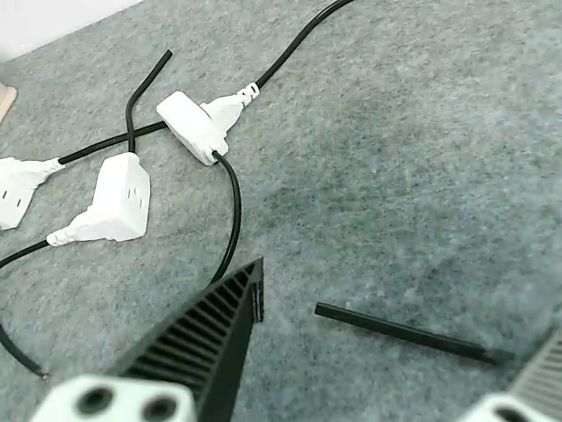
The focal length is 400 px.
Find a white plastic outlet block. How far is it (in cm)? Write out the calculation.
Pixel: (186, 119)
Endpoints: (181, 140), (207, 114)
Size in the image = sqrt((207 - 181)**2 + (140 - 114)**2) = 37 px
Physical size ~ 2.2 cm
Depth = focal length * physical size / size in the image = 400 * 2.2 / 37 = 23.8 cm
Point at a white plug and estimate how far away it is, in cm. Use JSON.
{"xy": [116, 215], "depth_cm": 21.9}
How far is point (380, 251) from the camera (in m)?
0.178
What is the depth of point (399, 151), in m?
0.200
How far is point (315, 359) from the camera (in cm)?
16.5
